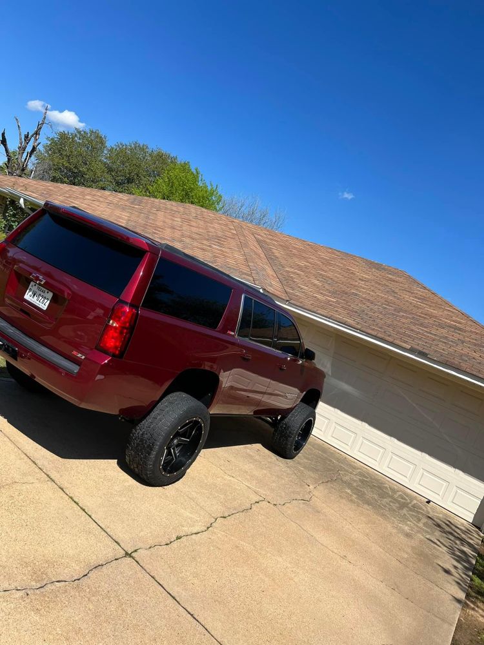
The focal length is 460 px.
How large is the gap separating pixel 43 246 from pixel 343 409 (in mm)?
6774

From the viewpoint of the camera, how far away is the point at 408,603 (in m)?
4.21

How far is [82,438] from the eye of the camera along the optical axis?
4613 mm

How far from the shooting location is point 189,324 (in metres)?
4.00

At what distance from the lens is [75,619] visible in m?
2.46

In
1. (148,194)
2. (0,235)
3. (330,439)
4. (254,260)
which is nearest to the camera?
(330,439)

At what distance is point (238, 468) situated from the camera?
559 centimetres

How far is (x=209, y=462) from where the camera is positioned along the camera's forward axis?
5.39 meters

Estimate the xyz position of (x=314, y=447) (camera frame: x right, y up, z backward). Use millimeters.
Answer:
(1340, -2305, -8438)

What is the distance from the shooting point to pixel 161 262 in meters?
3.74

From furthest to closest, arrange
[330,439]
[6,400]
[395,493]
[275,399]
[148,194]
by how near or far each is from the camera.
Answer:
[148,194]
[330,439]
[395,493]
[275,399]
[6,400]

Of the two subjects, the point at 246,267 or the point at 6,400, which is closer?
the point at 6,400

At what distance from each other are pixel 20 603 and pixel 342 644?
2.17m

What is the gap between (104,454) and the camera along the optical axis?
446 centimetres

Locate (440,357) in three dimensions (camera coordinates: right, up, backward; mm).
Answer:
(3404, -603, -7840)

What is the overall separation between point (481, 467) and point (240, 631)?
6513 millimetres

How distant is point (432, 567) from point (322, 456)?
2904mm

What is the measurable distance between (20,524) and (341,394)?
23.0 feet

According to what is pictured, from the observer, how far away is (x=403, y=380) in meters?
8.62

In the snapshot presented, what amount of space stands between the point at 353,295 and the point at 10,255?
322 inches

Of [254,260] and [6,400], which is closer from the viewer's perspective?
[6,400]

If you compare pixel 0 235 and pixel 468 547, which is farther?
pixel 0 235

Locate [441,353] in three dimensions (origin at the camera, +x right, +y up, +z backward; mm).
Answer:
(3526, -541, -8070)
